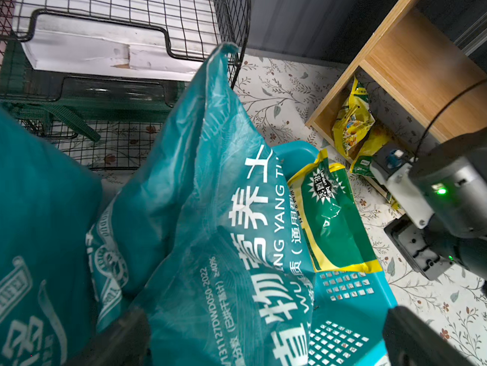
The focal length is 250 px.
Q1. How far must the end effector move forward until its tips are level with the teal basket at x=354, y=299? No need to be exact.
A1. 0.17 m

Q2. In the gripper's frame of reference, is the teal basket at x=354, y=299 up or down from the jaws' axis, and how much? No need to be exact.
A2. down by 0.21 m

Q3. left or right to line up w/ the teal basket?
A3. right

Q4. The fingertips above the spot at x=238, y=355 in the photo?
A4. yes

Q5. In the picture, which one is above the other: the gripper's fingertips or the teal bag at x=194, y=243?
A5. the teal bag at x=194, y=243

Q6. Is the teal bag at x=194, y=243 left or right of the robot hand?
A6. left

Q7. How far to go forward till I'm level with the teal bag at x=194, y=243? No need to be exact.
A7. 0.06 m

